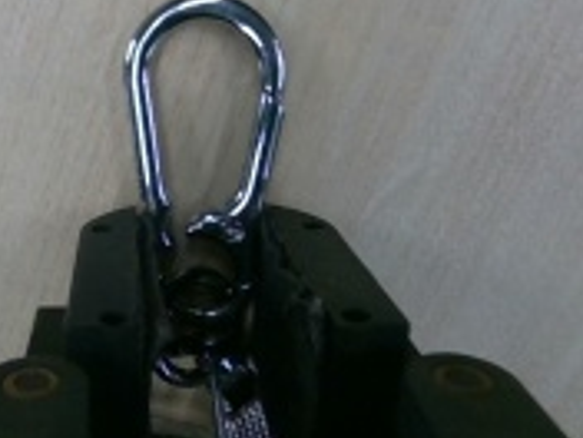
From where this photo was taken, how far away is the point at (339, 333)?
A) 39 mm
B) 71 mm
B) 71 mm
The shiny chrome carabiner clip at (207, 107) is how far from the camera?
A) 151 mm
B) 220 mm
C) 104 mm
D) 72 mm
C) 104 mm
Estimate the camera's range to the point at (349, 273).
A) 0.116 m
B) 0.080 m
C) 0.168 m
B) 0.080 m
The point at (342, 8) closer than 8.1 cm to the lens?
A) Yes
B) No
B) No
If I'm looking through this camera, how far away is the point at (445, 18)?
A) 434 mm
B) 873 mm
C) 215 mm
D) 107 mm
D) 107 mm
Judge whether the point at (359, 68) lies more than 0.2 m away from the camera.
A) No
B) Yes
A) No
